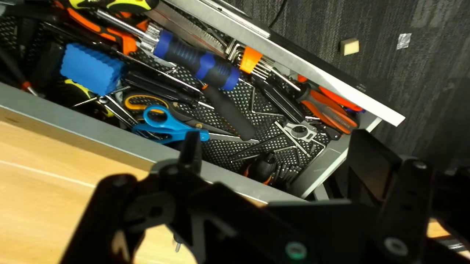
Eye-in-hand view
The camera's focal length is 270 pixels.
Could you tell me whether the blue block would fit into a gap 9 centimetres wide? Reply YES or NO.
YES
Quick one: depth of the blue block?
34.4 centimetres
